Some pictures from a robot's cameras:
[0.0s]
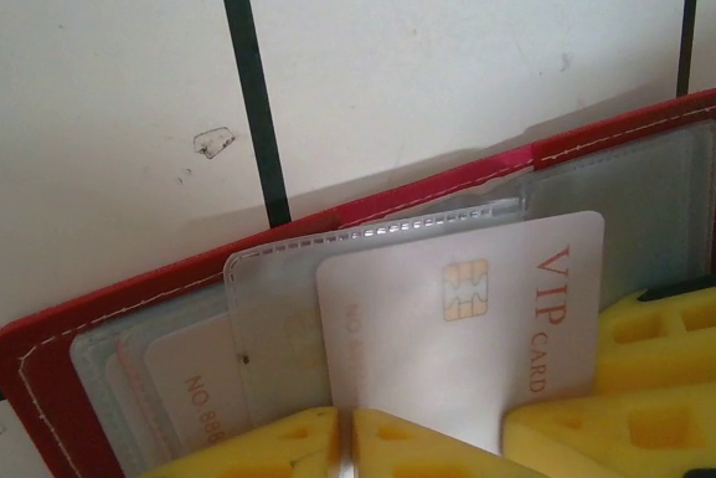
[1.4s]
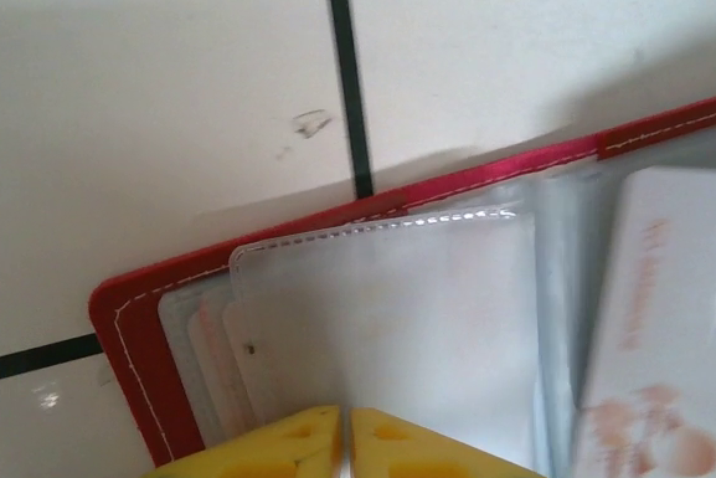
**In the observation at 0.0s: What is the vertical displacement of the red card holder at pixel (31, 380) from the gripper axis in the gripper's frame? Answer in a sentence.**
It's 22 mm up.

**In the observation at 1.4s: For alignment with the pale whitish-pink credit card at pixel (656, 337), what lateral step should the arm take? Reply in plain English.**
For the pale whitish-pink credit card at pixel (656, 337): 70 mm right.

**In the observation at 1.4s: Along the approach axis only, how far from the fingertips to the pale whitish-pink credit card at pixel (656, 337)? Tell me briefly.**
About 21 mm.

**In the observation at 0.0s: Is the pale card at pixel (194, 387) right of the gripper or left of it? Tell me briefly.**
Left for the pale card at pixel (194, 387).

